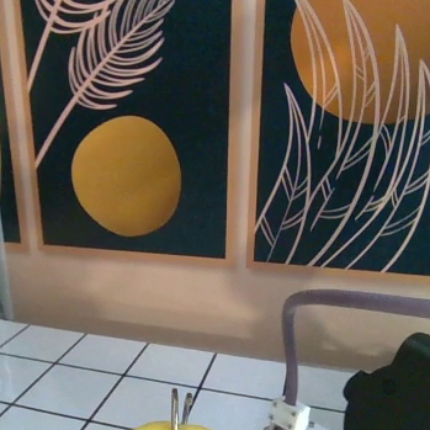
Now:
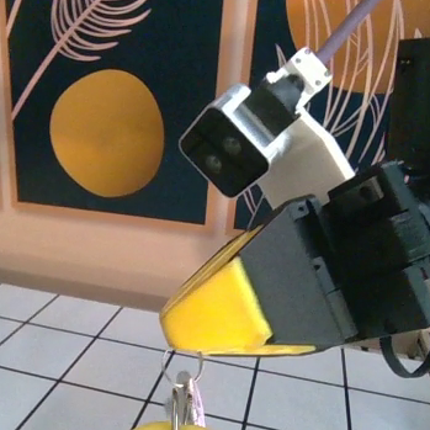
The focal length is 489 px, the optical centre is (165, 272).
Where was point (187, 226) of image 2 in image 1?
[208, 260]
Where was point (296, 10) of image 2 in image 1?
[301, 50]
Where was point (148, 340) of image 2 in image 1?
[175, 376]
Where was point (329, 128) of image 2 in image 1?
[342, 159]
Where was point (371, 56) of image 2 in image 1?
[378, 88]
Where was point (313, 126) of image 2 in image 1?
moved
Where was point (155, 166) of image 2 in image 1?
[174, 205]
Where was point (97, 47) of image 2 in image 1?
[113, 96]
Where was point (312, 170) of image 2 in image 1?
moved
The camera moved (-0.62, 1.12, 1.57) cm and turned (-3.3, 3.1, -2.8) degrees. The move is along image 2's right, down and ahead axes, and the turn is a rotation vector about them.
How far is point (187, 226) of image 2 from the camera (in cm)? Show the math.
Match in image 1: (208, 260)
Lens distortion: small
Corrected for the turn = (208, 260) rotated by (3.3, -3.1, 2.8) degrees = (183, 233)
Disparity in y = 233 - 226 = 7 px, too small to triangulate
Estimated depth ≈ 72.2 cm
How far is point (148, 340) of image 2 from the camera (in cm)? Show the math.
Match in image 1: (175, 376)
Lens distortion: small
Corrected for the turn = (175, 376) rotated by (3.3, -3.1, 2.8) degrees = (144, 347)
Disparity in y = 347 - 340 = 7 px, too small to triangulate
Estimated depth ≈ 61.4 cm
